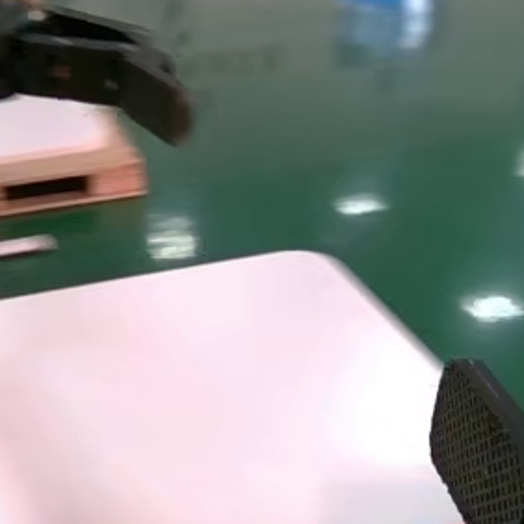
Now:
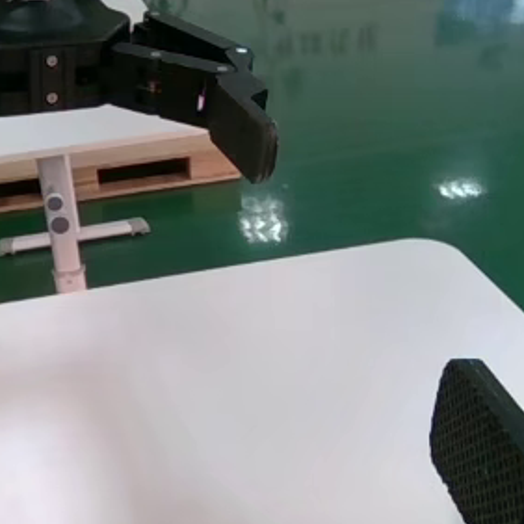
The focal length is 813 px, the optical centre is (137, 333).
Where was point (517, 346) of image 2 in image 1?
[391, 351]
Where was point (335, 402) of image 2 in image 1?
[214, 410]
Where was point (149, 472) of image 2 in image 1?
[24, 486]
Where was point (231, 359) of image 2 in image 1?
[112, 370]
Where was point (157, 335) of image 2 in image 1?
[38, 348]
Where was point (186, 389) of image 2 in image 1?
[66, 401]
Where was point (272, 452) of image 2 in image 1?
[149, 461]
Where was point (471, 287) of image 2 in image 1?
[349, 295]
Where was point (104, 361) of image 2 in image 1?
out of view
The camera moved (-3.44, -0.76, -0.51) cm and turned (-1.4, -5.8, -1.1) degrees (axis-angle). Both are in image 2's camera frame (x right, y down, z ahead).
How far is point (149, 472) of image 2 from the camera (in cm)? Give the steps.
Same point in image 1: (24, 486)
Lens distortion: small
Without the rotation = (24, 486) rotated by (1.4, 5.8, 1.1) degrees = (105, 463)
Parallax in x = 105 - 149 = -44 px
Pixels from centre = 105 - 137 = -32 px
Depth = (focal length * move right - pixels from centre * move ahead) / parallax = (813 * (-3.44) - (-32) * (-0.51)) / (-44) = (-2796.72 - 16.32) / (-44) = -2813.04 / (-44) = 63.9 cm
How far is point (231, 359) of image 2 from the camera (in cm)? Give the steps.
Same point in image 1: (112, 370)
Lens distortion: small
Without the rotation = (112, 370) rotated by (1.4, 5.8, 1.1) degrees = (194, 350)
Parallax in x = 194 - 231 = -37 px
Pixels from centre = 194 - 137 = 57 px
Depth = (focal length * move right - pixels from centre * move ahead) / parallax = (813 * (-3.44) - 57 * (-0.51)) / (-37) = (-2796.72 - (-29.07)) / (-37) = -2767.65 / (-37) = 74.8 cm
